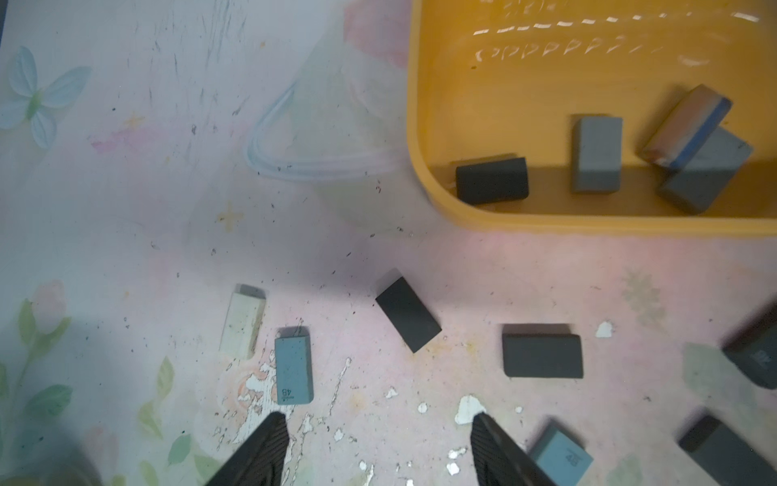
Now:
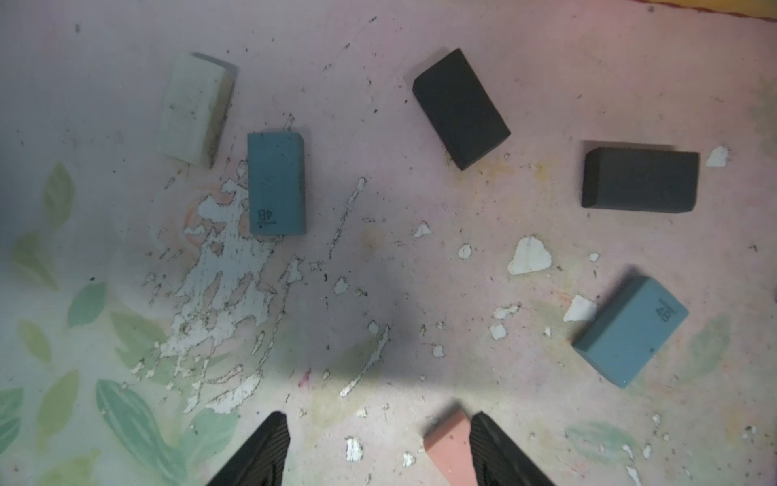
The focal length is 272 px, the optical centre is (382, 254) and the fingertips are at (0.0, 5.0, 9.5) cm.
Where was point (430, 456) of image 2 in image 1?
out of view
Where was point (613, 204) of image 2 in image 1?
[521, 375]
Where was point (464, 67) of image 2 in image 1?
[407, 288]
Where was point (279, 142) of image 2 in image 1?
[293, 344]
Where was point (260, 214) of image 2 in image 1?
[283, 392]
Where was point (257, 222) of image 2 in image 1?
[281, 397]
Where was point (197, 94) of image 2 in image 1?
[244, 318]
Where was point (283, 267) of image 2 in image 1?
[300, 422]
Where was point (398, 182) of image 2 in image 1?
[372, 359]
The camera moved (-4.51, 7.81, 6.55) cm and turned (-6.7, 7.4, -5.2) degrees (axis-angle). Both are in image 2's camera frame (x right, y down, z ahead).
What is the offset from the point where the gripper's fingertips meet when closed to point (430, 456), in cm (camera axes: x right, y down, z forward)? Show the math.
In image 1: out of view, so can't triangulate
Estimated depth ≈ 12.7 cm
Right of the camera ≈ 2.3 cm
Down from the camera ≈ 8.8 cm
Offset = (right, down, depth) − fingertips = (2.3, 8.8, 12.7) − (0.0, 5.0, 9.5) = (2.3, 3.8, 3.2) cm
Between the fingers? no
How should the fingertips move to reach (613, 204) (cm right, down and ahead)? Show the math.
In image 1: (521, 375)
Lens distortion: small
With the camera's turn undone = (521, 375) rotated by (6.7, -7.4, 5.2) degrees = (465, 343)
Parallax in x = 465 − 613 = -148 px
Pixels from centre = 465 − 382 = 83 px
Depth = (focal length × move right − pixels from centre × move ahead) / parallax = (272 × (-4.51) − 83 × 6.55) / (-148) = (-1226.72 − 543.65) / (-148) = -1770.37 / (-148) = 12.0 cm
Right of the camera = (x − centre x) × depth / focal length = (613 − 382) × 12.0 / 272 = 10.2 cm
Down from the camera = (y − centre y) × depth / focal length = (204 − 254) × 12.0 / 272 = -2.2 cm
Offset = (right, down, depth) − fingertips = (10.2, -2.2, 12.0) − (0.0, 5.0, 9.5) = (10.2, -7.2, 2.5) cm
Between the fingers? no
